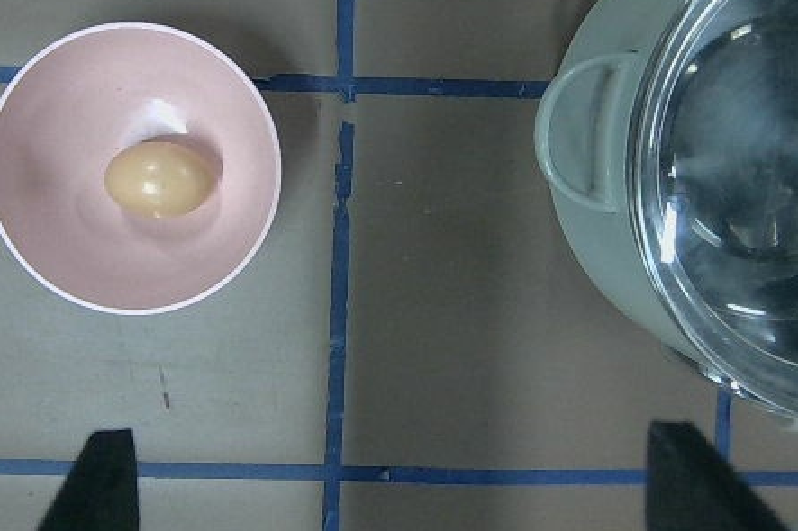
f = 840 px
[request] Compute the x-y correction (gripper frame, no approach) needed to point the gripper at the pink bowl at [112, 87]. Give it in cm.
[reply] The gripper should go 13.2 cm to the left and 5.7 cm up.
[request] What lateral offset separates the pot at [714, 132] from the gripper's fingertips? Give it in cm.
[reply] About 19.7 cm to the right.
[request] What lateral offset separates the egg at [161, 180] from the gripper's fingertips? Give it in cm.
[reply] About 10.0 cm to the left.
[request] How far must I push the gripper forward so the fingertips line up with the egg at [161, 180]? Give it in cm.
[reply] 29.0 cm from the fingertips.
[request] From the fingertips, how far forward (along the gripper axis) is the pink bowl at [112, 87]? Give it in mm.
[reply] 318 mm or so.
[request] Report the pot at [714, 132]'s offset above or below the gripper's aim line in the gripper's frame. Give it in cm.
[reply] In the gripper's own frame, the vertical correction needed to align with the pot at [714, 132] is 3.3 cm up.
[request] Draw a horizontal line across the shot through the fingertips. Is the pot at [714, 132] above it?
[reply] Yes.
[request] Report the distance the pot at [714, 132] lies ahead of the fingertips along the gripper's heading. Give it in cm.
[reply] Roughly 29.6 cm.
